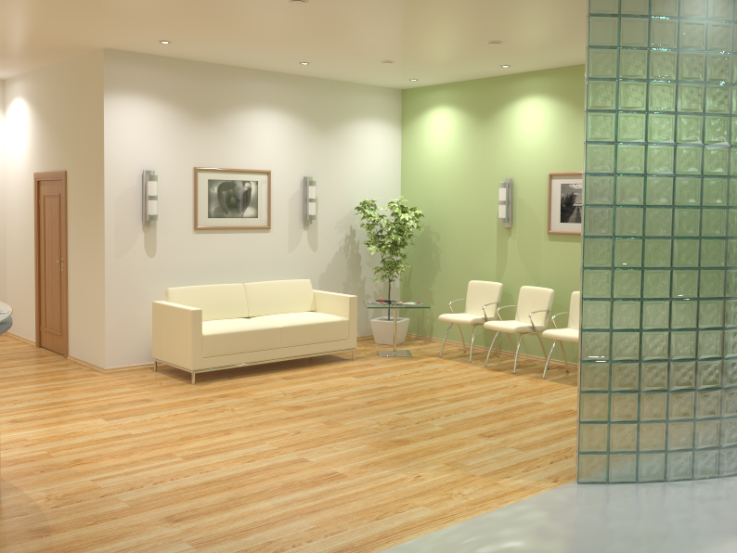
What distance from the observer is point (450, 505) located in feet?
16.3

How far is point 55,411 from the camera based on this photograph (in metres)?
7.17

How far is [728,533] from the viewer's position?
452 cm

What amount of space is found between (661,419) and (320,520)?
2291mm

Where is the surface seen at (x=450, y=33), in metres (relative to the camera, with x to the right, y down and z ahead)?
(0.75, -2.21, 7.39)

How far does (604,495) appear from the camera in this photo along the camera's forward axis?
5.10m

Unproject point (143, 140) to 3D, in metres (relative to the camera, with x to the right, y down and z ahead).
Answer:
(-2.38, -1.44, 8.80)

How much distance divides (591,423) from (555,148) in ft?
15.1

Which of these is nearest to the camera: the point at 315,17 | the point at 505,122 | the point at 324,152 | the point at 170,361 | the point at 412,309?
the point at 315,17

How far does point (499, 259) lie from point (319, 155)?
2582mm

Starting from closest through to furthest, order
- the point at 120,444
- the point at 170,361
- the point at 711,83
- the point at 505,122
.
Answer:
the point at 711,83, the point at 120,444, the point at 170,361, the point at 505,122

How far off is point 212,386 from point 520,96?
4777mm

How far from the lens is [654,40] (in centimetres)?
509

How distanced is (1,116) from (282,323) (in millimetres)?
5063

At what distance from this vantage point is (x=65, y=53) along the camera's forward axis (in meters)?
8.82

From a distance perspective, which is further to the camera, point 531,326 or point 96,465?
point 531,326

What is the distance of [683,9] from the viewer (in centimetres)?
508

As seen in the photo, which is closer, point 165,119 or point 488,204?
point 165,119

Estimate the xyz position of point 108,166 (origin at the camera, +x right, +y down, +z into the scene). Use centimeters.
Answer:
(-268, -114, 858)

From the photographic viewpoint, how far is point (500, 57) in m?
8.55

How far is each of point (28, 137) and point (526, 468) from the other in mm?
7630

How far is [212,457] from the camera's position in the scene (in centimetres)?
588

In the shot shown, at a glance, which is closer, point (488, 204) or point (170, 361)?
point (170, 361)
